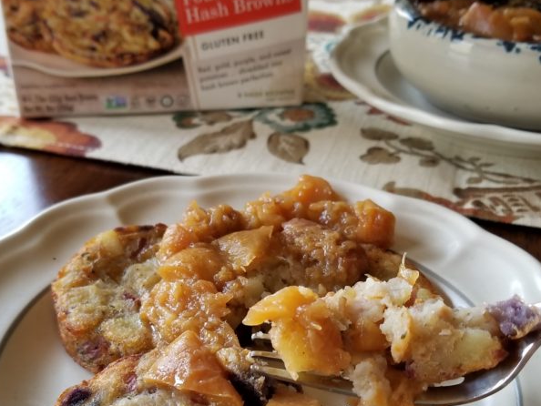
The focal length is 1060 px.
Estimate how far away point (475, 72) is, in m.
0.476
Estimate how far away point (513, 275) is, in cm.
40.7
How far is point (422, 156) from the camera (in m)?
0.519
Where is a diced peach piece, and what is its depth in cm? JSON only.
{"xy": [193, 371], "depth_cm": 34.3}
